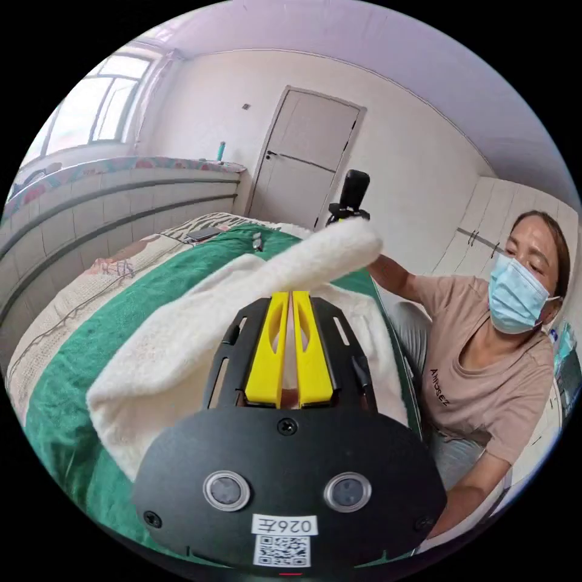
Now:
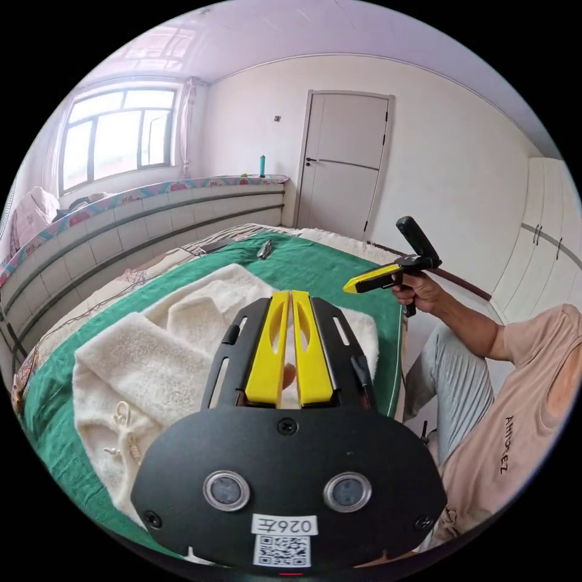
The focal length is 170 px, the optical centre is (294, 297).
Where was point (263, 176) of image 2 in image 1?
[221, 163]
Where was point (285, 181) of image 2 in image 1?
[242, 171]
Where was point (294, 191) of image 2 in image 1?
[249, 182]
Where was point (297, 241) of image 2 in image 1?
[280, 235]
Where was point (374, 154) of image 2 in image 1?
[334, 158]
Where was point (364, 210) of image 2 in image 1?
[315, 208]
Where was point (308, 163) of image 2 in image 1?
[268, 156]
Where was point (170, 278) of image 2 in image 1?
[175, 268]
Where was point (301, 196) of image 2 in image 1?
[255, 188]
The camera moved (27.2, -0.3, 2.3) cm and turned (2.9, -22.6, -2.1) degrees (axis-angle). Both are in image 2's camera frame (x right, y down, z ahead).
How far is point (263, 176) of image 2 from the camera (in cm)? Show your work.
Same point in image 1: (221, 163)
Lens distortion: too large to triangulate
Depth ≈ 188.9 cm
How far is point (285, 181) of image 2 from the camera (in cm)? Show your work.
Same point in image 1: (242, 171)
Lens distortion: too large to triangulate
Depth ≈ 215.0 cm
